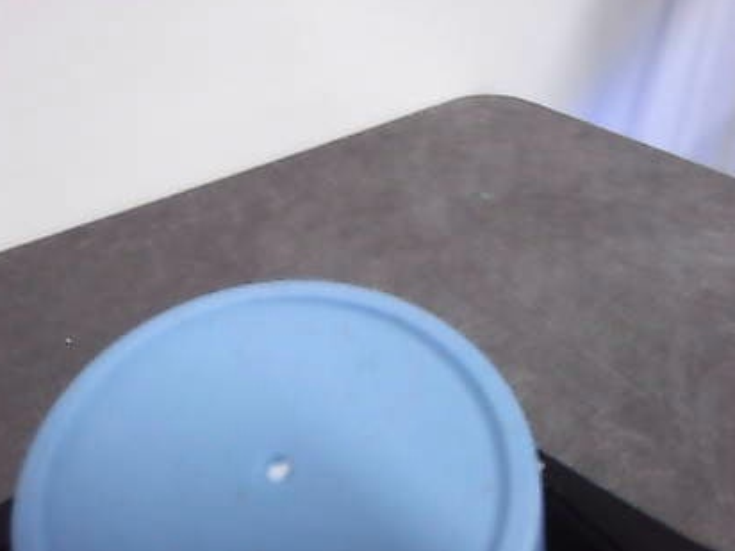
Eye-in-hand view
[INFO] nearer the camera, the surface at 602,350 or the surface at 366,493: The surface at 366,493
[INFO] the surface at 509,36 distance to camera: 34.7 inches
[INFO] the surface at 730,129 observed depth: 51.6 inches
